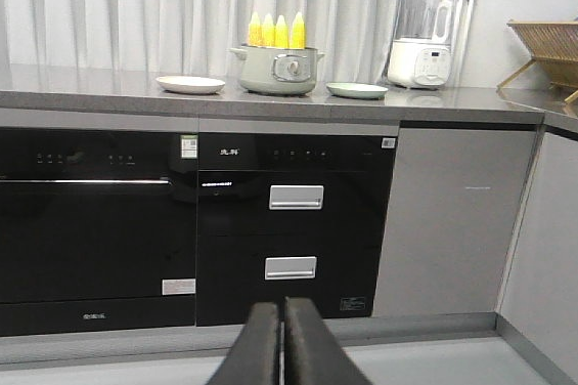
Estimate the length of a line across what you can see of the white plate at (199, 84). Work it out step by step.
Real span ≈ 17.5 cm
Opposite edges: (161, 84), (223, 84)
Span in pixels = 223 - 161 = 62 px
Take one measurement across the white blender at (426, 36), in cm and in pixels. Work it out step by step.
Real span ≈ 22.2 cm
Opposite edges: (394, 34), (451, 39)
Span in pixels = sqrt((451 - 394)^2 + (39 - 34)^2) = 57 px
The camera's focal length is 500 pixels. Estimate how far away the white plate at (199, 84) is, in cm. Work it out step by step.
Distance from the camera = focal length * real span / span in pixels = 500 * 17.5 / 62 = 141.1 cm
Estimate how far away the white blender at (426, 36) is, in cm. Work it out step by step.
Distance from the camera = focal length * real span / span in pixels = 500 * 22.2 / 57 = 194.7 cm
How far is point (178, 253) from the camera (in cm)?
149.1
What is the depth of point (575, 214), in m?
1.452
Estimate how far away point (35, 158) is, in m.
1.313
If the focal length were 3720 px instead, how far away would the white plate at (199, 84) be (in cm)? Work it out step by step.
Distance from the camera = focal length * real span / span in pixels = 3720 * 17.5 / 62 = 1050.0 cm
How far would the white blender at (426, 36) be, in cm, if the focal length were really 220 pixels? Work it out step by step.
Distance from the camera = focal length * real span / span in pixels = 220 * 22.2 / 57 = 85.7 cm
